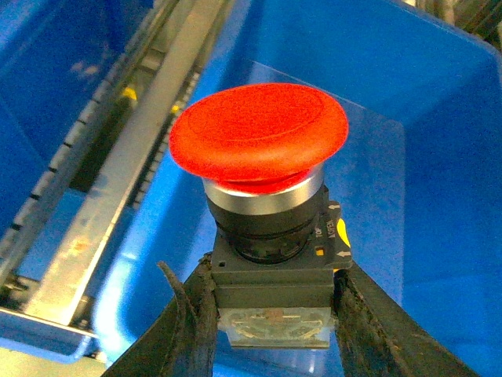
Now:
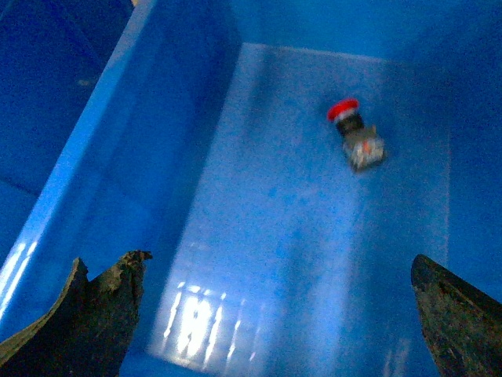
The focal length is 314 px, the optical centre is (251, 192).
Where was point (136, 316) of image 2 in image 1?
on the gripper
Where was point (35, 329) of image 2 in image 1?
on the gripper
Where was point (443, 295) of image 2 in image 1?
on the gripper
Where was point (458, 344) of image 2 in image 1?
on the gripper
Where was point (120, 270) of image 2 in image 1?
on the gripper
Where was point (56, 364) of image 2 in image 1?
on the gripper
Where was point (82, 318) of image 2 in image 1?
on the gripper
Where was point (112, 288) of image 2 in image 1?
on the gripper
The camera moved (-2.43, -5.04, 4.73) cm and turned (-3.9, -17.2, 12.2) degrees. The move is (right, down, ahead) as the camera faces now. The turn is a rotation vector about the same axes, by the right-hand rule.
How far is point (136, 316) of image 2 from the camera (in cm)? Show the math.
Match in image 1: it moves with the camera, so can't triangulate
Estimated depth ≈ 9.3 cm
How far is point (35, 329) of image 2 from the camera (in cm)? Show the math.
Match in image 1: it moves with the camera, so can't triangulate
Estimated depth ≈ 6.8 cm
